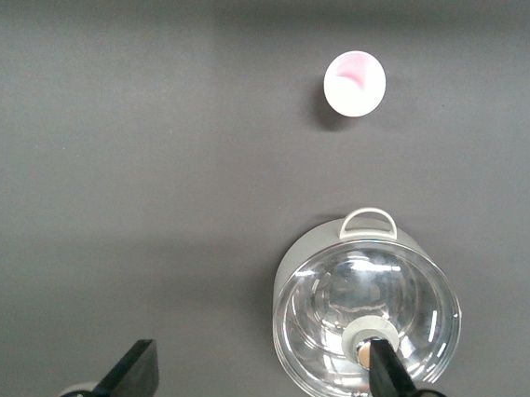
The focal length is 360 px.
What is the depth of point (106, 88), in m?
0.530
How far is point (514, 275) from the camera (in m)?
0.577
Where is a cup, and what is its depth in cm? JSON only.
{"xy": [354, 84], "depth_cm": 50.4}
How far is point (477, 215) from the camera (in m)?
0.558
